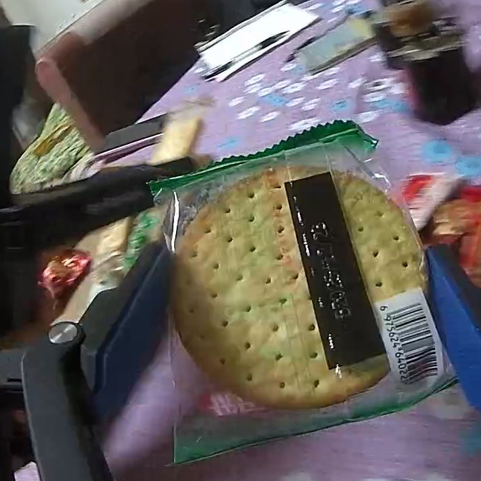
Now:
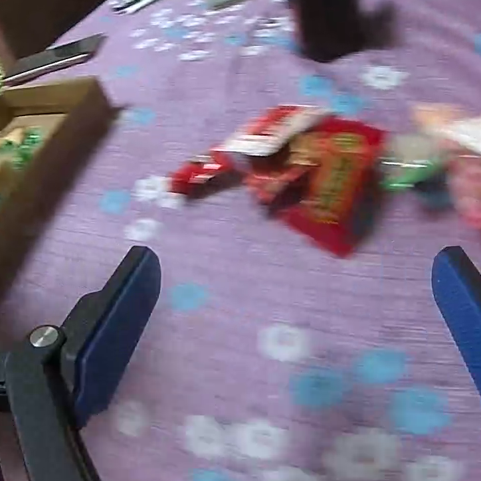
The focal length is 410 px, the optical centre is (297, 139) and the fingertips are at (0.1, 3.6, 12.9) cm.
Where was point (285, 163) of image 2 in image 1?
[433, 235]
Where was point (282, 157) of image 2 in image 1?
[430, 229]
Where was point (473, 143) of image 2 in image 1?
out of view
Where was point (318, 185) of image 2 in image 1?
[476, 255]
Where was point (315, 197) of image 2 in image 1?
[475, 266]
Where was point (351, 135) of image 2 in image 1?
out of view
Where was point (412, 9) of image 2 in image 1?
out of view
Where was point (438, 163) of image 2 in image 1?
out of view
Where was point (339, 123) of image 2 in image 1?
[474, 190]
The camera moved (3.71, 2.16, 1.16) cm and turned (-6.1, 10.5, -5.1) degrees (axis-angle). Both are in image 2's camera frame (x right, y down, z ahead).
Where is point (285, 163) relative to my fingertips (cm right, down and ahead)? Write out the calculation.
In image 1: (433, 235)
Lens distortion: too large to triangulate
Depth by eye ≈ 22.1 cm
Right of the camera = (x - centre x) · depth / focal length = (285 - 297) · 22.1 / 410 = -0.6 cm
Down from the camera = (y - centre y) · depth / focal length = (163 - 139) · 22.1 / 410 = 1.3 cm
Offset = (right, down, depth) - fingertips = (-0.6, 1.3, 22.1) - (0.1, 3.6, 12.9) = (-0.7, -2.3, 9.2) cm
Between the fingers? no
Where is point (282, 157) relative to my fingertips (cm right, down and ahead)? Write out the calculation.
In image 1: (430, 229)
Lens distortion: too large to triangulate
Depth by eye ≈ 22.4 cm
Right of the camera = (x - centre x) · depth / focal length = (282 - 297) · 22.4 / 410 = -0.8 cm
Down from the camera = (y - centre y) · depth / focal length = (157 - 139) · 22.4 / 410 = 1.0 cm
Offset = (right, down, depth) - fingertips = (-0.8, 1.0, 22.4) - (0.1, 3.6, 12.9) = (-0.9, -2.6, 9.5) cm
Between the fingers? no
